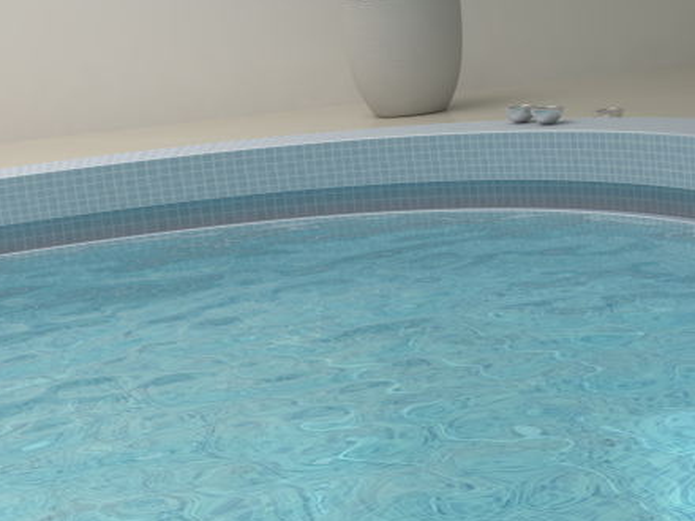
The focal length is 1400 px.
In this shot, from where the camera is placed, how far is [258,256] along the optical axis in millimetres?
5458

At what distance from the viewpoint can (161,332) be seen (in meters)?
4.43

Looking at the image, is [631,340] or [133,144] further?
[133,144]

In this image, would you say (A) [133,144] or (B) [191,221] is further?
(A) [133,144]

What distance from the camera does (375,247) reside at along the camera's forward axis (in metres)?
5.37

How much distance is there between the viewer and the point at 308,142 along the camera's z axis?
6.08 meters

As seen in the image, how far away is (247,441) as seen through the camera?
10.8 feet

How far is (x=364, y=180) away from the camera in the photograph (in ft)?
19.9

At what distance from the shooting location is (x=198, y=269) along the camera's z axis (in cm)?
535

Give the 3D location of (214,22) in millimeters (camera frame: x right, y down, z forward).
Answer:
(-790, -1416, 8392)

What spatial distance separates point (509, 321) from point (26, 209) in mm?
2790

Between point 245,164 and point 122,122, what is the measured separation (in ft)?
8.34

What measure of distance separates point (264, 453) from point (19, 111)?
570 cm

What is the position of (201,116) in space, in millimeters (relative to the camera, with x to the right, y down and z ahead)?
(-871, -870, 8497)

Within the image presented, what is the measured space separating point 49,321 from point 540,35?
4.58m

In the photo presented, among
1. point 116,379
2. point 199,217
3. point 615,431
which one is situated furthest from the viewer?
point 199,217

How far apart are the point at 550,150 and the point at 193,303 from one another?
1.66 metres

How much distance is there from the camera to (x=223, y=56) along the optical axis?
8.43 metres

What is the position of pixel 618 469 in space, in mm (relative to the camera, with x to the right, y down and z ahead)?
(544, 421, 2800)

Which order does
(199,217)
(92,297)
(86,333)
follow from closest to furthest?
(86,333), (92,297), (199,217)

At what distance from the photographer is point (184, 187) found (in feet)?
20.2

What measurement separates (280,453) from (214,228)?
10.2ft

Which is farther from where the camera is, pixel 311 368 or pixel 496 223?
pixel 496 223
